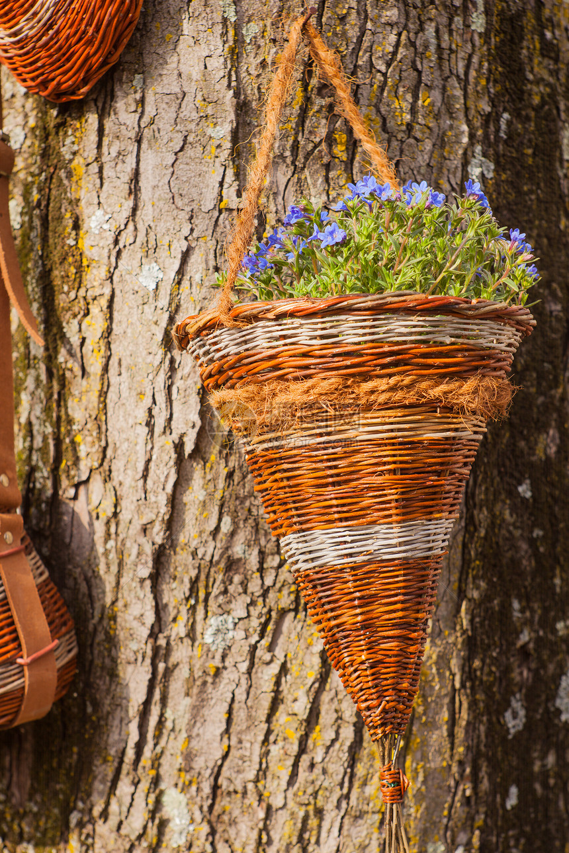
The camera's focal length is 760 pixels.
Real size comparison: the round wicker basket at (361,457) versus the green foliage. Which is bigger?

round wicker basket

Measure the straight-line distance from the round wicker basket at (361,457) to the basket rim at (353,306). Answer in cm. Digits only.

12.8

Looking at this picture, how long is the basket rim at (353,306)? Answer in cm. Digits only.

28.8

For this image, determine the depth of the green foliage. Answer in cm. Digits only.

65.4

